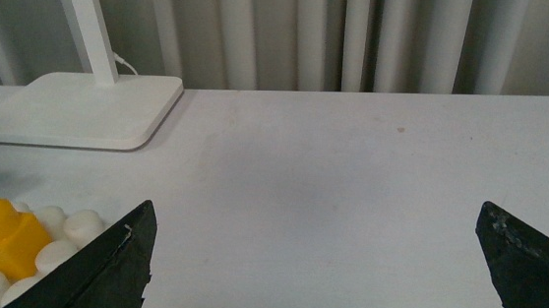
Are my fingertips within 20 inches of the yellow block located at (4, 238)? Yep.
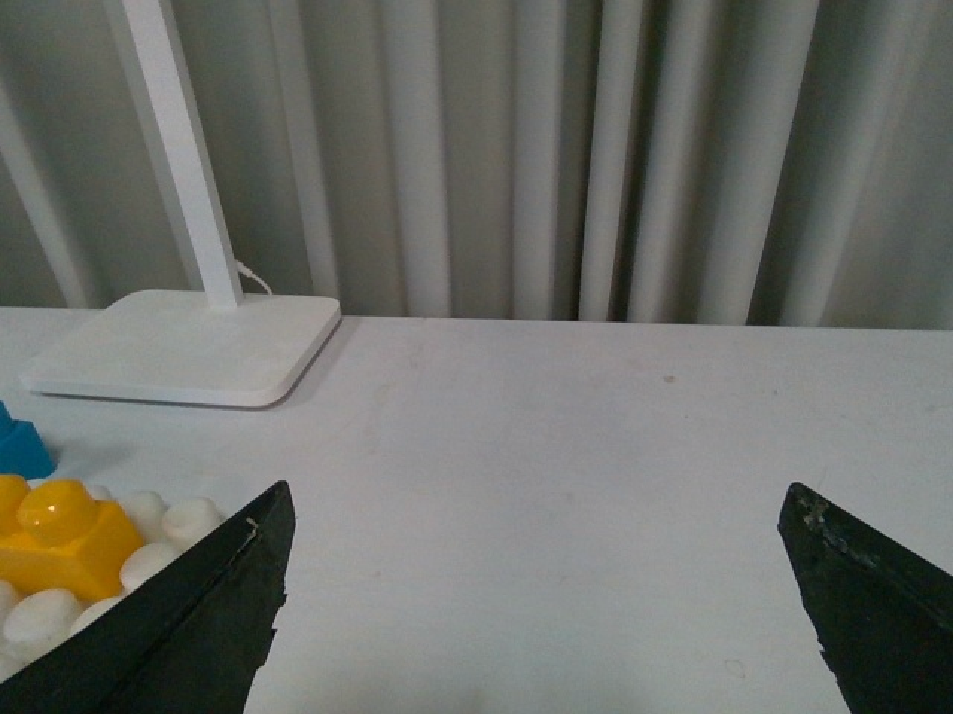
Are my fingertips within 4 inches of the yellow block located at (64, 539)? Nope.
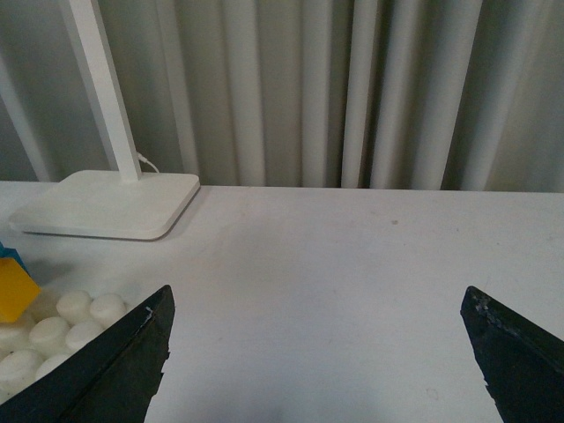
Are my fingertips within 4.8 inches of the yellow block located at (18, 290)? Nope.
